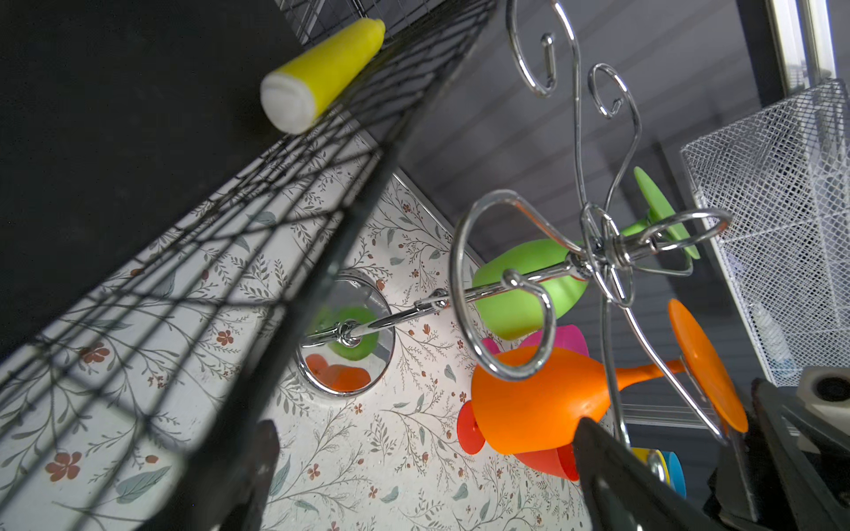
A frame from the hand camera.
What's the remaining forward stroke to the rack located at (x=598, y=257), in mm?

83 millimetres

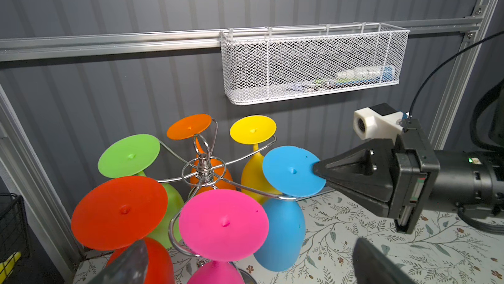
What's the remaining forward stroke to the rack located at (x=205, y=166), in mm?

163 millimetres

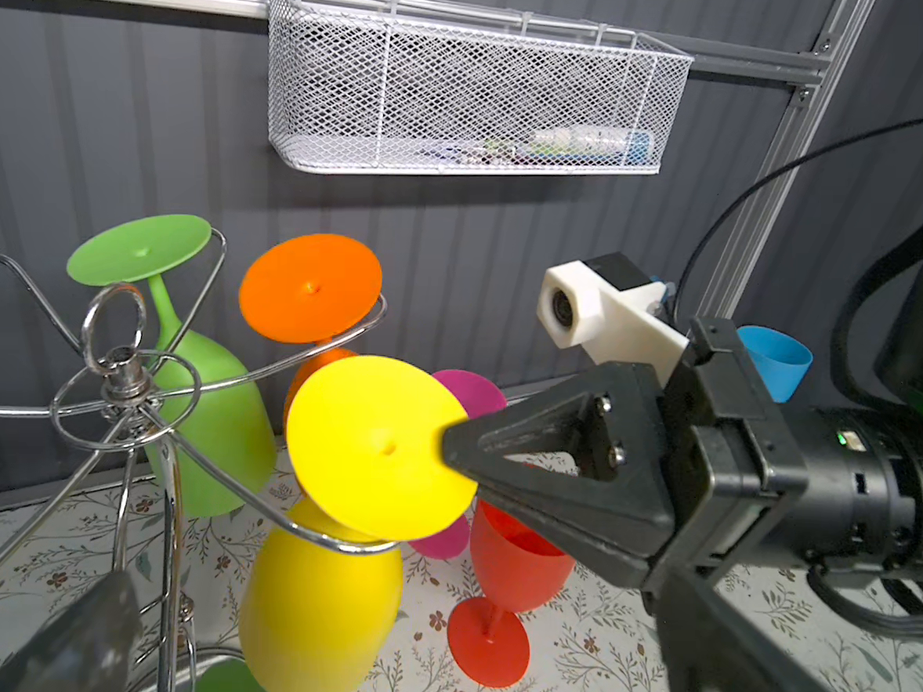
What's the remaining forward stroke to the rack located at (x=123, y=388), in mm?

113 millimetres

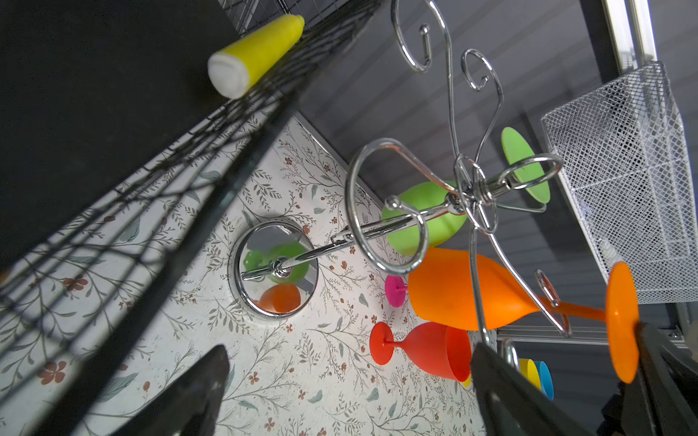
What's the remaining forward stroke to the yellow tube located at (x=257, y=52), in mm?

65 millimetres

